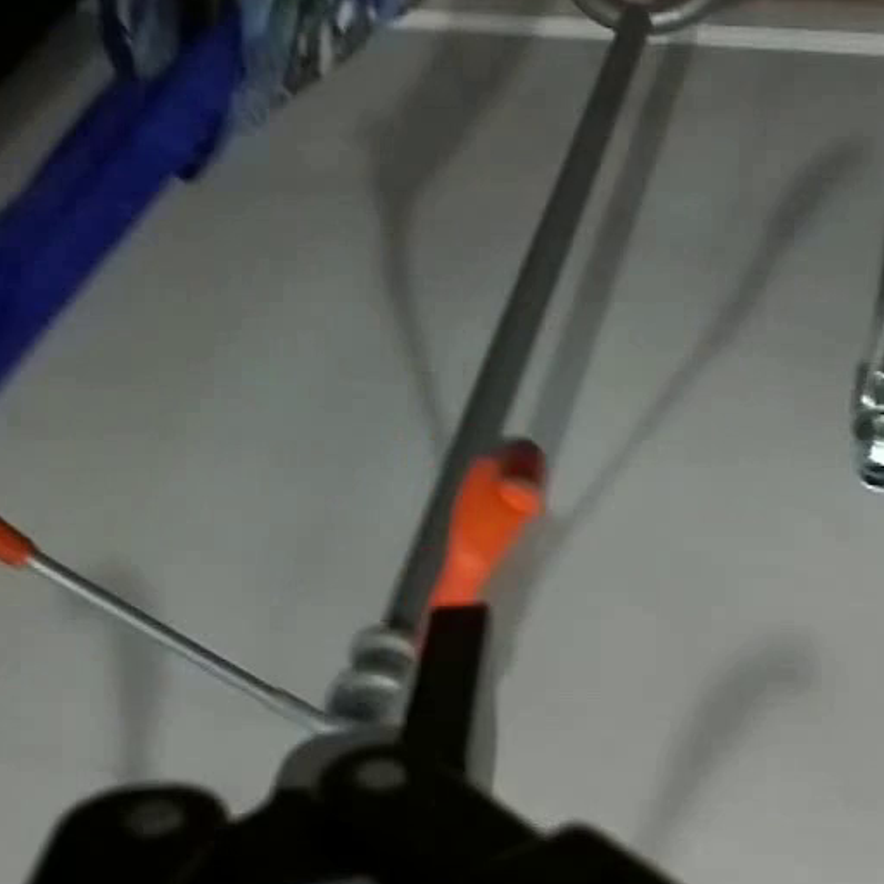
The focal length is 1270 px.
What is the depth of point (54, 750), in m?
0.863
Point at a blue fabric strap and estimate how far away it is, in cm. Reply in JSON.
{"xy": [144, 137], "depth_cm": 61.9}
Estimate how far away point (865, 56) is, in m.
1.392
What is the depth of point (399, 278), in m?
1.180
